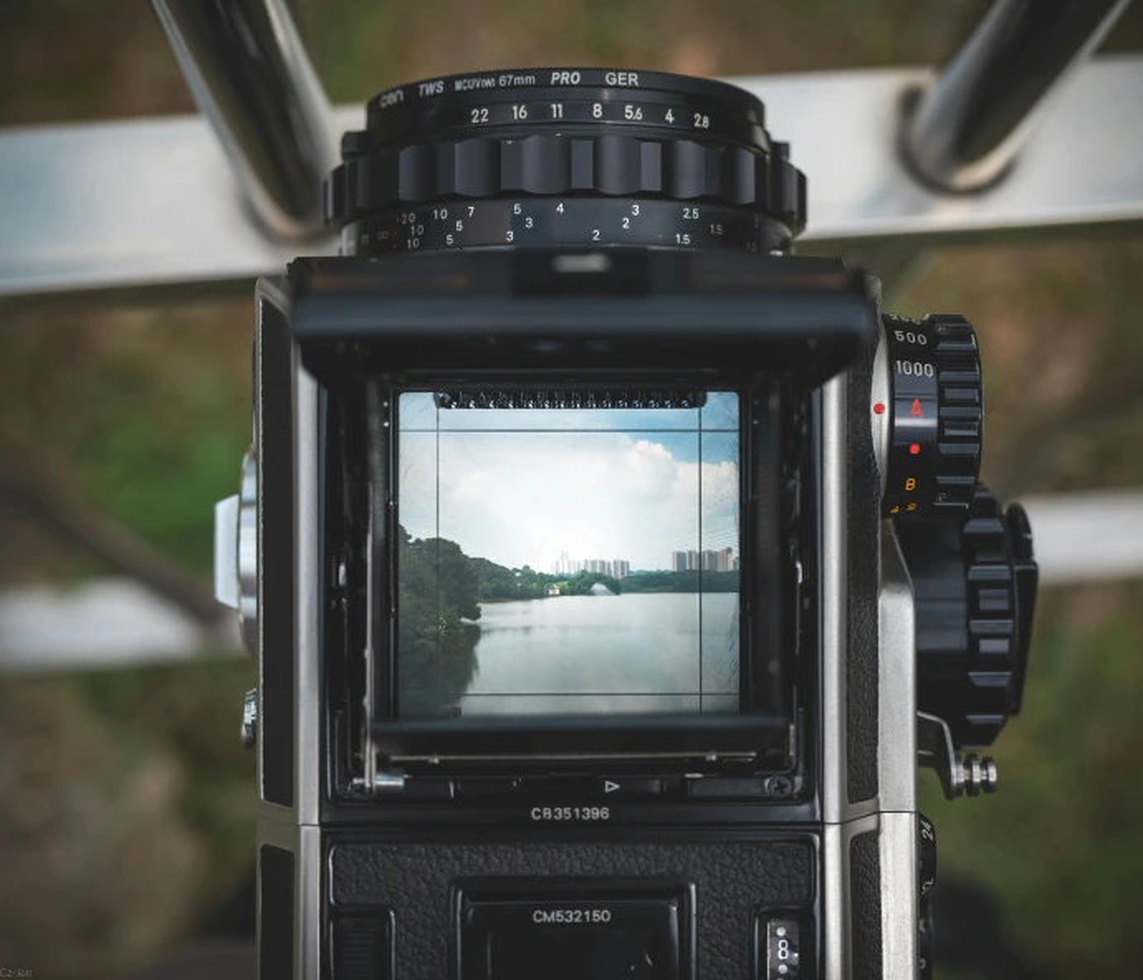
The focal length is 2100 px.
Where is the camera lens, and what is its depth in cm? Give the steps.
Position in the image: (564, 164)
Edge pixels: (329, 177), (799, 171)
Apparent size = √((799 − 329)² + (177 − 171)²) = 470 px
Real size ≈ 8.2 cm
Distance = focal length × real size ÷ apparent size = 2100 × 8.2 ÷ 470 = 36.6 cm
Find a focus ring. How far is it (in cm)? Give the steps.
Position in the image: (564, 174)
Edge pixels: (329, 177), (803, 174)
Apparent size = √((803 − 329)² + (177 − 174)²) = 474 px
Real size ≈ 8.2 cm
Distance = focal length × real size ÷ apparent size = 2100 × 8.2 ÷ 474 = 36.3 cm
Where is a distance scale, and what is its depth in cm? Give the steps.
Position in the image: (559, 227)
Edge pixels: (344, 227), (774, 224)
Apparent size = √((774 − 344)² + (227 − 224)²) = 430 px
Real size ≈ 7.5 cm
Distance = focal length × real size ÷ apparent size = 2100 × 7.5 ÷ 430 = 36.6 cm
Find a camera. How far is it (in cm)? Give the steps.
Position in the image: (607, 558)
Edge pixels: (541, 75), (660, 975)
Apparent size = √((660 − 541)² + (975 − 75)²) = 908 px
Real size ≈ 15.5 cm
Distance = focal length × real size ÷ apparent size = 2100 × 15.5 ÷ 908 = 35.8 cm
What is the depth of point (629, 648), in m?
0.355
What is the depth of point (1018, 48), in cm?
39.1
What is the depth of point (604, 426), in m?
0.355
